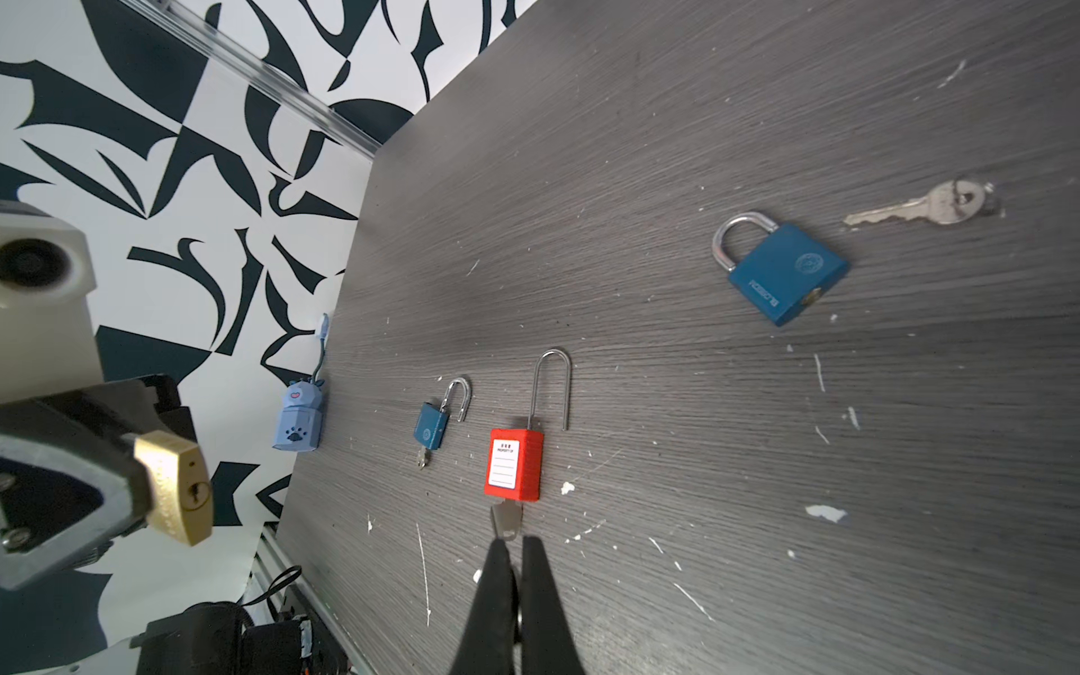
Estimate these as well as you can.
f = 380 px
the blue padlock at pixel x=789, y=270 len (m): 0.065
range the small silver key at pixel x=954, y=202 to the blue padlock at pixel x=789, y=270 (m): 0.060
